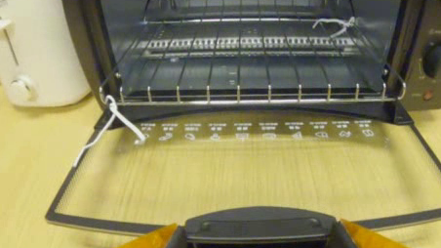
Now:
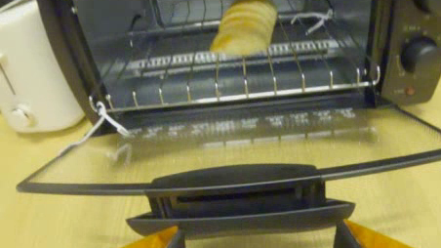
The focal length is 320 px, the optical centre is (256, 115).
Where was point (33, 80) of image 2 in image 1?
[40, 50]
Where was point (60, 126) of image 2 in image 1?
[62, 102]
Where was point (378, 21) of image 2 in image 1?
[405, 22]
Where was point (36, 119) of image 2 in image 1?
[37, 93]
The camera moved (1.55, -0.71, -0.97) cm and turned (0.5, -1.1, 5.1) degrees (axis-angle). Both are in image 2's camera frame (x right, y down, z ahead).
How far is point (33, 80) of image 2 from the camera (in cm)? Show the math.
In image 1: (40, 50)
Lens distortion: too large to triangulate
Estimated depth ≈ 25.3 cm
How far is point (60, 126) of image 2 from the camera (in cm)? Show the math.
In image 1: (62, 102)
Lens distortion: too large to triangulate
Estimated depth ≈ 29.9 cm
